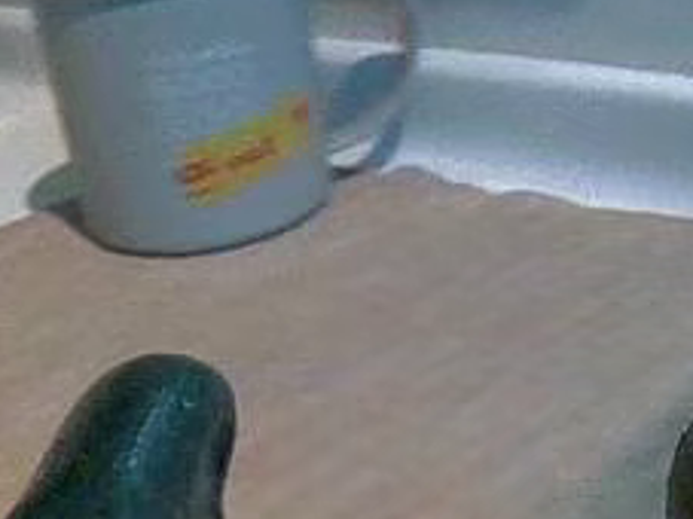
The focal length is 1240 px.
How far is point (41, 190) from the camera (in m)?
0.43
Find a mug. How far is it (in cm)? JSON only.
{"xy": [206, 117], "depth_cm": 34.5}
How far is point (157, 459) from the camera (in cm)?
8.5
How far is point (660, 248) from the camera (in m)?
0.33
